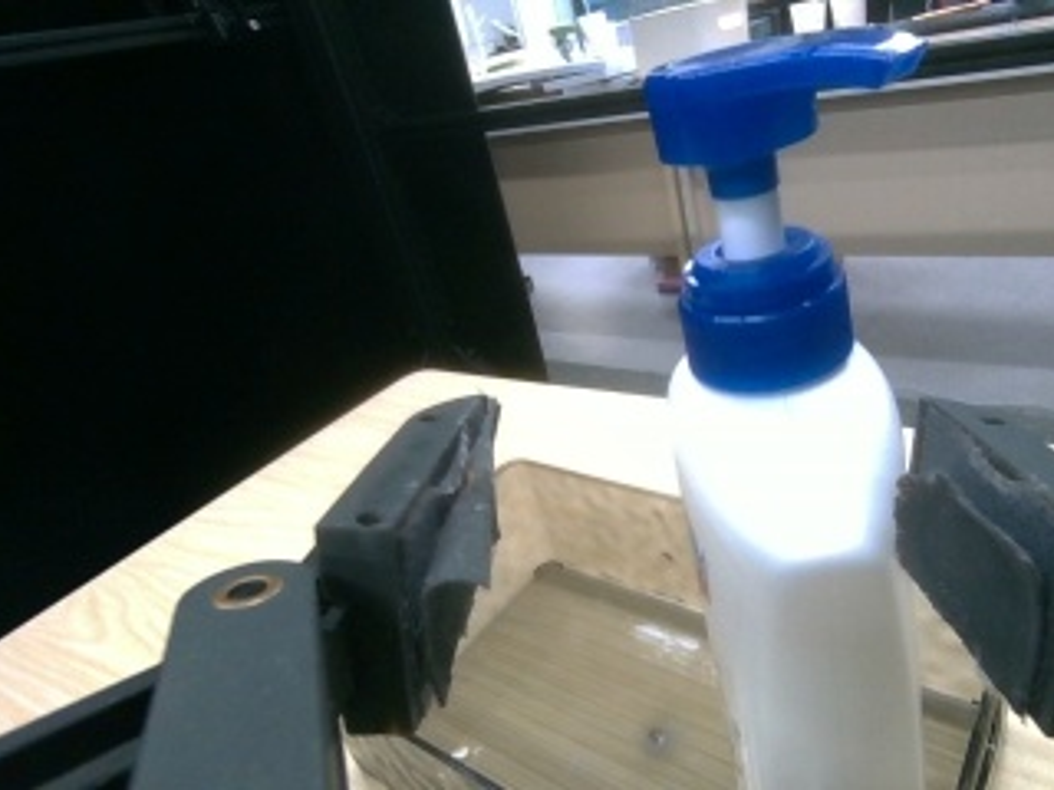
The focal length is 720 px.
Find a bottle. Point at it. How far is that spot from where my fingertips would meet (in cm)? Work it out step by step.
Where the fingertips would meet: at (691, 436), depth ~ 11.2 cm
Bottle: at (788, 429), depth ~ 14.0 cm
Ahead = object depth - fingertip depth = 14.0 - 11.2 = 2.8 cm
Right of the fingertips ~ 2.1 cm
Down from the fingertips ~ 0.0 cm
Distance = sqrt(ahead**2 + right**2 + down**2) = sqrt(2.8**2 + 2.1**2 + 0.0**2) = 3.5 cm
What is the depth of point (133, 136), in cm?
114.0
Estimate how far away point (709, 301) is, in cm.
14.3
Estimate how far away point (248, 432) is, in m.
1.36
